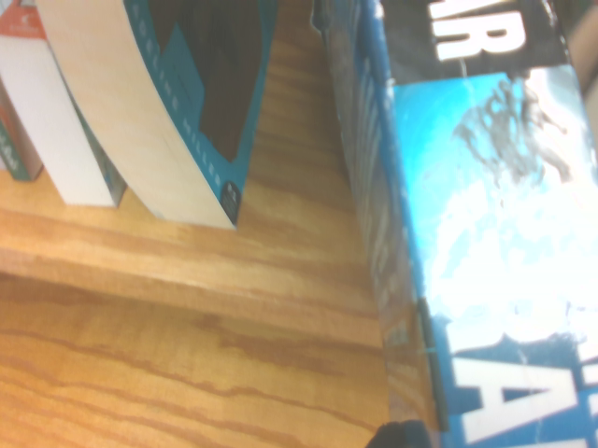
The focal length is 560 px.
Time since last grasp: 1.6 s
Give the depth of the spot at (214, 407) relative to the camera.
540 millimeters

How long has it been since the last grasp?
It has been 1.6 s since the last grasp.

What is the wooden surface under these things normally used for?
Holding and storing things

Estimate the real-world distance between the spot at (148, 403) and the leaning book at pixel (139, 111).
393 millimeters

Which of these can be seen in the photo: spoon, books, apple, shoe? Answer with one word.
Books

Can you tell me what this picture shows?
Several books stand on a wooden shelf, with a shiny blue and black item with big white letters close up on the right.

